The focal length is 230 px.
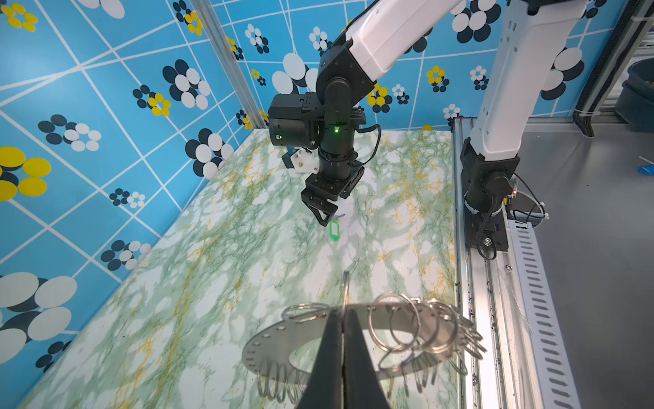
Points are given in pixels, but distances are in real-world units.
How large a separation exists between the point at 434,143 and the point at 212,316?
660 millimetres

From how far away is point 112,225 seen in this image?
0.515 metres

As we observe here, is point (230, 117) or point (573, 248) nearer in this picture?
point (573, 248)

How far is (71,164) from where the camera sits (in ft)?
1.464

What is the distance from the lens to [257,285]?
46.4 cm

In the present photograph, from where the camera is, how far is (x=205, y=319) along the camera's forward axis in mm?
436

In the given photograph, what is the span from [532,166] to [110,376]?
93.4 cm

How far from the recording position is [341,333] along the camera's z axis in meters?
0.078

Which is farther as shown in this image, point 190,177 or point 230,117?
point 230,117

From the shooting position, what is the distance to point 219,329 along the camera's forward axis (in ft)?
1.382

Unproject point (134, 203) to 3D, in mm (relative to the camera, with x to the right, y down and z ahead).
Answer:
(-492, 25, 550)

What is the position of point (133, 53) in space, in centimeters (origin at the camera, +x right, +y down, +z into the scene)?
(-47.5, -30.0, 52.8)

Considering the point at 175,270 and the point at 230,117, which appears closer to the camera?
the point at 175,270

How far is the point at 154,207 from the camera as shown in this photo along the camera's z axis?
594mm

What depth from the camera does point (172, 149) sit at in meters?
0.627

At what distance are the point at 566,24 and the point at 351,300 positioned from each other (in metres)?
0.444

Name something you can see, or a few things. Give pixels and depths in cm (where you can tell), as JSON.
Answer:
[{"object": "table", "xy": [382, 252], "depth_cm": 46.5}, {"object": "key ring", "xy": [280, 341]}]

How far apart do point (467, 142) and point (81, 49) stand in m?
0.761
